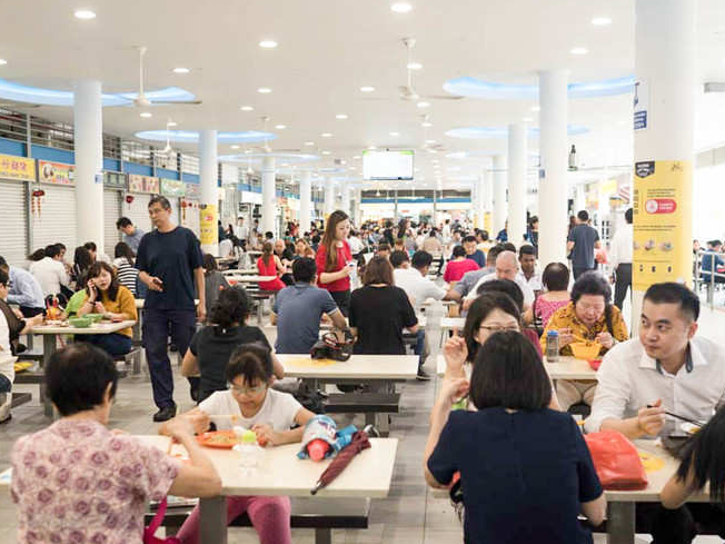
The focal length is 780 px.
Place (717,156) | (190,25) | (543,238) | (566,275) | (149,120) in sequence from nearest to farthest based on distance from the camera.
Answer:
(566,275), (190,25), (543,238), (149,120), (717,156)

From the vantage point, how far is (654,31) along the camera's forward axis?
6301 millimetres

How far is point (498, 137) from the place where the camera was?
21.3 metres

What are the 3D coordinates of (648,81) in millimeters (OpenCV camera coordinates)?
(2326, -1545, 6330)

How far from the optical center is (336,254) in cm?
777

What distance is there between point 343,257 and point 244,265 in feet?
31.6

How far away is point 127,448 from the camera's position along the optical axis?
7.80ft

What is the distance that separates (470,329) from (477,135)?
1795 centimetres

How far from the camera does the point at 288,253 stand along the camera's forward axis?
1539 cm

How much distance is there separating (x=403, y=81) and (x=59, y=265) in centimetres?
586

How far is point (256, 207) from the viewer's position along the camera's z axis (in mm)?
34881

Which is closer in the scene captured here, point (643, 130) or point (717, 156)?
point (643, 130)

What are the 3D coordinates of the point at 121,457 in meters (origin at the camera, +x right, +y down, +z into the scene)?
(-0.72, 0.56, 2.36)

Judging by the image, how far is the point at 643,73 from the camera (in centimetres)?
638

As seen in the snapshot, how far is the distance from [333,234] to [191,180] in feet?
64.8

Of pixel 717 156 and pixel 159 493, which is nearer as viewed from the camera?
pixel 159 493

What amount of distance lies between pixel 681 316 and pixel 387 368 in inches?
83.9

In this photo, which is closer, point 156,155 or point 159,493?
point 159,493

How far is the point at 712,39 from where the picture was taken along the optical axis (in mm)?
9491

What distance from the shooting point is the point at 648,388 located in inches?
136

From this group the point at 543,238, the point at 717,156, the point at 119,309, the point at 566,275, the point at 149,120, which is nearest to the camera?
the point at 566,275

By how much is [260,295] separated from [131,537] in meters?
10.4

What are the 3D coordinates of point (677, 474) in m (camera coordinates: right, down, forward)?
(0.97, 0.63, 2.41)
